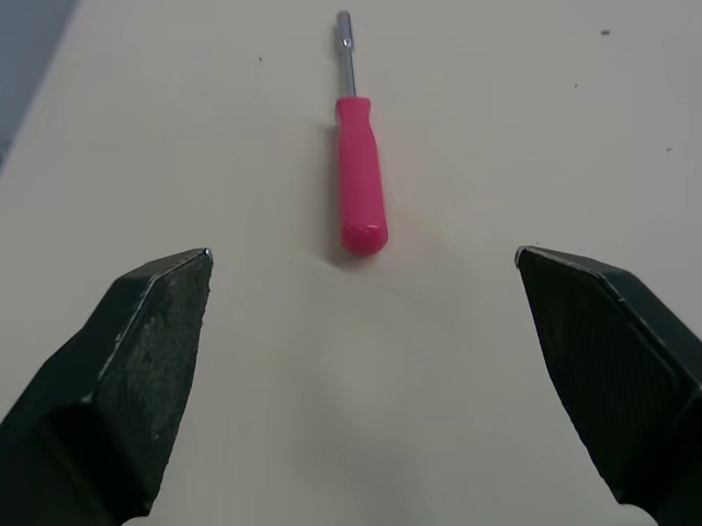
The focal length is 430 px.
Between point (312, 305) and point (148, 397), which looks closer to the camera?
point (148, 397)

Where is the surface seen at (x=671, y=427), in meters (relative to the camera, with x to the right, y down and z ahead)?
(0.043, 0.022, 0.057)

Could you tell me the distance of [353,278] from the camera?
17.6 cm

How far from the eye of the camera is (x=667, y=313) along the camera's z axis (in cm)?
6.3

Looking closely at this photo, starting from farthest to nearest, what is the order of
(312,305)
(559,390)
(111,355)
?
(312,305), (559,390), (111,355)

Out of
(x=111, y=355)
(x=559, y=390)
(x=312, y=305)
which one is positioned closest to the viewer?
(x=111, y=355)

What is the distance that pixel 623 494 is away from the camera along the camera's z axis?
2.58 inches

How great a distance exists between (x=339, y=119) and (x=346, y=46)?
0.235ft

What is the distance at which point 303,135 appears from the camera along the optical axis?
21.9 cm

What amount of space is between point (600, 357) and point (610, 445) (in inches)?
0.54

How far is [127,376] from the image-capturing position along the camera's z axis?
0.196 ft

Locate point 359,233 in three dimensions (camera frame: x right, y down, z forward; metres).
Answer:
(0.003, -0.012, 0.177)

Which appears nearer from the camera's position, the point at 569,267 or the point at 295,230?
the point at 569,267

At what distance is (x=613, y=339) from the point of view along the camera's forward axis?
6.6 cm

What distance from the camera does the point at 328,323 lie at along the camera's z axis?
0.165 m

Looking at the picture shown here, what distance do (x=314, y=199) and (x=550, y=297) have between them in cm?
13.2

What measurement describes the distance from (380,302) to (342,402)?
0.043m

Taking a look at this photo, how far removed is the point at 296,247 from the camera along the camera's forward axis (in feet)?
0.609

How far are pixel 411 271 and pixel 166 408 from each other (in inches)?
4.72

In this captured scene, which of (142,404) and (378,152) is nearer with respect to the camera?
(142,404)

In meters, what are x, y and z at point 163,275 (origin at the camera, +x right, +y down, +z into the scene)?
(-0.031, 0.002, 0.072)

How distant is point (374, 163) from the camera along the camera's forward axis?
19.7cm

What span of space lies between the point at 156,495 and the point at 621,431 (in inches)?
2.85
